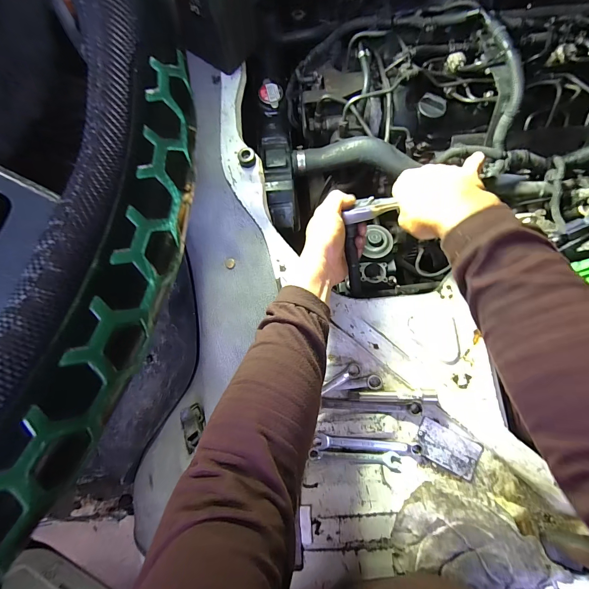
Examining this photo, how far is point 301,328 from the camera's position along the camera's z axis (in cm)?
33.9

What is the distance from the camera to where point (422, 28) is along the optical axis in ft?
1.690

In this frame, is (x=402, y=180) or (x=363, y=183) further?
(x=363, y=183)

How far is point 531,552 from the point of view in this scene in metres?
0.364

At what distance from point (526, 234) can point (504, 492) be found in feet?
1.236

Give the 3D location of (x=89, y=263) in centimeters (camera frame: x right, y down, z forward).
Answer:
(-5.3, -0.8, 8.0)

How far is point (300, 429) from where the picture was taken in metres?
0.297

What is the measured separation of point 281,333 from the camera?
0.335 m

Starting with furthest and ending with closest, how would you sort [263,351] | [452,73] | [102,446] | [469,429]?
[102,446] > [452,73] > [469,429] > [263,351]

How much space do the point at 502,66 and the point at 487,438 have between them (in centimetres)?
55.9

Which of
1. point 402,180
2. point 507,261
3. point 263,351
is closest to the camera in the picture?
point 507,261

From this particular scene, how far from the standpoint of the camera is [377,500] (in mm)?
406

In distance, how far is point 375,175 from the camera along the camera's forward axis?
0.588 metres

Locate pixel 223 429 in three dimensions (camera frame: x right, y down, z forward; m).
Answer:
(-0.064, 0.120, 0.278)

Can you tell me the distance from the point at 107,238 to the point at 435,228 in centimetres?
31.8

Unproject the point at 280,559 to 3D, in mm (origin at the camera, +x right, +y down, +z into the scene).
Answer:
(-11, 199, 233)

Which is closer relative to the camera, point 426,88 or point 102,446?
point 426,88

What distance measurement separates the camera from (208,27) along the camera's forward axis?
42.1cm

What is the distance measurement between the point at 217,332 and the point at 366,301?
0.233 m

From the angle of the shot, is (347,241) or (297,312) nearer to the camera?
(297,312)

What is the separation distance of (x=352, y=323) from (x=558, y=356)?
260mm

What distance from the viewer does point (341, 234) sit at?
0.395 metres

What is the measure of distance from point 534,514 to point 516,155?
52.9 centimetres
